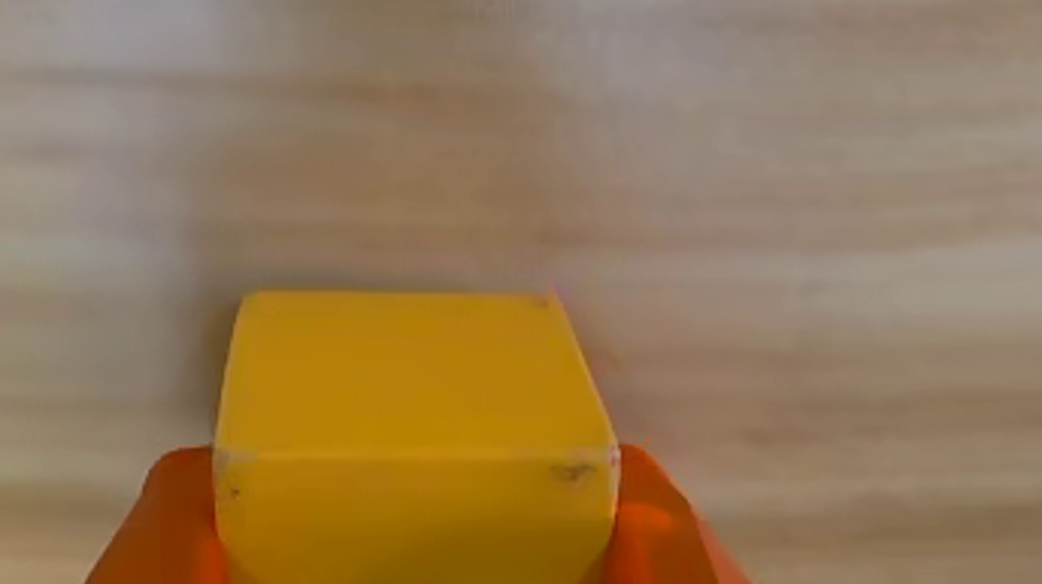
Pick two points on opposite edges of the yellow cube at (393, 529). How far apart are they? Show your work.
Physical span ≈ 4.0 cm
Opposite edges: (219, 529), (610, 529)
Apparent span = 610 − 219 = 391 px
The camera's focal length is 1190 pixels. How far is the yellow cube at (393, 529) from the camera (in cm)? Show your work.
Distance from the camera = focal length × physical span ÷ apparent span = 1190 × 4.0 ÷ 391 = 12.2 cm
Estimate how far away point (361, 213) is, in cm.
14.4
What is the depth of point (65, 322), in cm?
15.2
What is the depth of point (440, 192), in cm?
14.3
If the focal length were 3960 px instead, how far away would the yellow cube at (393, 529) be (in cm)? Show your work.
Distance from the camera = focal length × physical span ÷ apparent span = 3960 × 4.0 ÷ 391 = 40.5 cm
